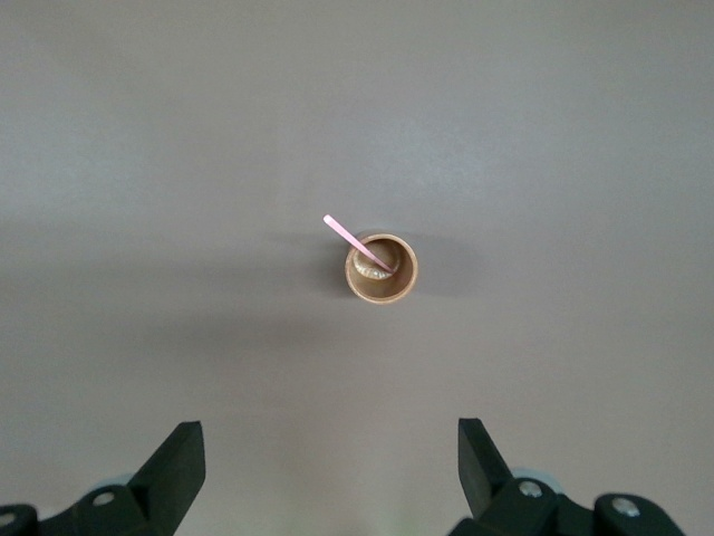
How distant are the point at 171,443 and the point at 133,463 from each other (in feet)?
2.173

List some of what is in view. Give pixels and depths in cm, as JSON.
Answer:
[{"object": "orange-brown cup", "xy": [380, 274], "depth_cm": 59.8}, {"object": "pale pink chopstick", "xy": [357, 245], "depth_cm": 48.8}]

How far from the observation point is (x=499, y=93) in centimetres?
57.6

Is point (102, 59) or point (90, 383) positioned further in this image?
point (90, 383)

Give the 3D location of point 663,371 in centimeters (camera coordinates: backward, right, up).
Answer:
(-63.8, 45.3, -15.1)

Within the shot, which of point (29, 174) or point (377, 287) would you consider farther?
point (29, 174)

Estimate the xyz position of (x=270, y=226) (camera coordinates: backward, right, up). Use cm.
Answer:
(-60.7, -12.5, 6.1)

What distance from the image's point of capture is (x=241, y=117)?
1.915ft

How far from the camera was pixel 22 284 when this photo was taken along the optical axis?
24.48 inches

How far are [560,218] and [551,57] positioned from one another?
0.214 m

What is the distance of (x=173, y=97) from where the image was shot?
0.580 meters

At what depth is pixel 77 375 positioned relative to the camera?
645mm

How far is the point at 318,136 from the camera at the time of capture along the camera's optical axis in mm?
587

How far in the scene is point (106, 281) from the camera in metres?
0.621

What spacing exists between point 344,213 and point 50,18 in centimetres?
46.3

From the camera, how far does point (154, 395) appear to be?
64.9 centimetres

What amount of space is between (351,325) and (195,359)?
0.238 meters

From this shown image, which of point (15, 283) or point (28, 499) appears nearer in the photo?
point (15, 283)
